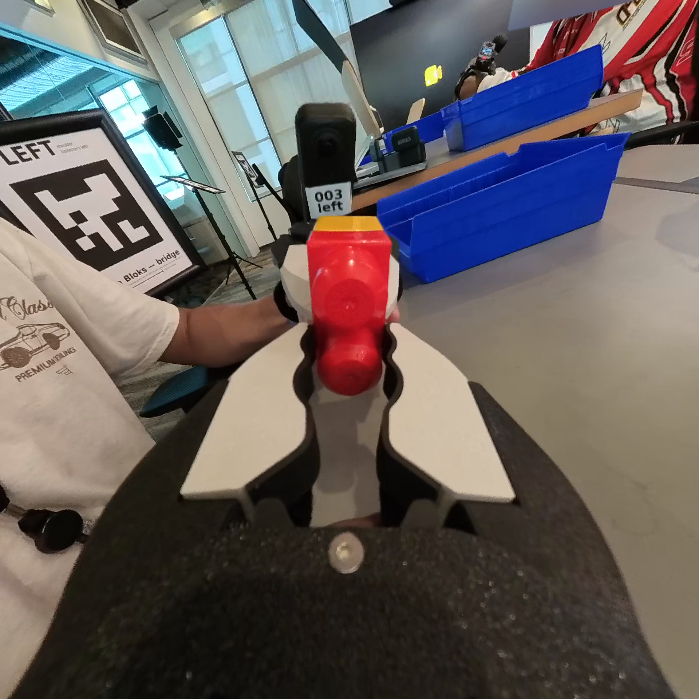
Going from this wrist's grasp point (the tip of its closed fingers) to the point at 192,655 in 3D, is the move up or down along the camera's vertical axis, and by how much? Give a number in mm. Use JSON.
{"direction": "down", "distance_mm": 50}

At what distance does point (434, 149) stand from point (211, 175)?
14.484 feet

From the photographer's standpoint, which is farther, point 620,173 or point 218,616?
point 620,173

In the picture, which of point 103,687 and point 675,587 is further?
point 675,587

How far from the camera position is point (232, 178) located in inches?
177.03

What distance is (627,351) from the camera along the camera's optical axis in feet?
0.762

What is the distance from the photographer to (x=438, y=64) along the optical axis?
2.993m

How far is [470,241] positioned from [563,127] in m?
0.513

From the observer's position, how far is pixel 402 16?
2.827 meters

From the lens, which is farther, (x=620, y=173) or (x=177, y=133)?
(x=177, y=133)

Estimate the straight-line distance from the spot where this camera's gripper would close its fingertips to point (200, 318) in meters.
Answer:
0.362

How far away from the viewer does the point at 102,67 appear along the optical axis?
2997 millimetres

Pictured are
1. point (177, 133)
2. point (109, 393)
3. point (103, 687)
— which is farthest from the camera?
point (177, 133)

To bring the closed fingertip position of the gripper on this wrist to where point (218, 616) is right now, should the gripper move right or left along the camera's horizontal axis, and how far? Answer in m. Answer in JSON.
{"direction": "left", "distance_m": 0.018}

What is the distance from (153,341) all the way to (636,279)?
0.575m

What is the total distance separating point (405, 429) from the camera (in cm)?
7.6

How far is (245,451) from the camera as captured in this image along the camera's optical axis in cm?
7.0

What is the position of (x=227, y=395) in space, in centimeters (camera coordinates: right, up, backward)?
(-3.6, -1.4, -8.7)

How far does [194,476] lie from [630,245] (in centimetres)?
48.7

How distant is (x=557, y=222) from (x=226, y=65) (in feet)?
17.943

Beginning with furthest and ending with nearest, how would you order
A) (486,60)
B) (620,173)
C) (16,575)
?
(486,60), (620,173), (16,575)

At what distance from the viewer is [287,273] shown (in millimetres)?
186

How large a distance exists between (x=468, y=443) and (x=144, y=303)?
45.8 centimetres

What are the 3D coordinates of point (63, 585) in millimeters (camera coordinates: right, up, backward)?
(-236, -195, -242)

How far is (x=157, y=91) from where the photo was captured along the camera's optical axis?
3.794 metres

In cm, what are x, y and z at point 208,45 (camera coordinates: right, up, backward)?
(-185.3, 400.7, -386.3)

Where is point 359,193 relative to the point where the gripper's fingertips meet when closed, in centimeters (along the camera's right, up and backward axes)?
(2.5, 36.9, -57.0)
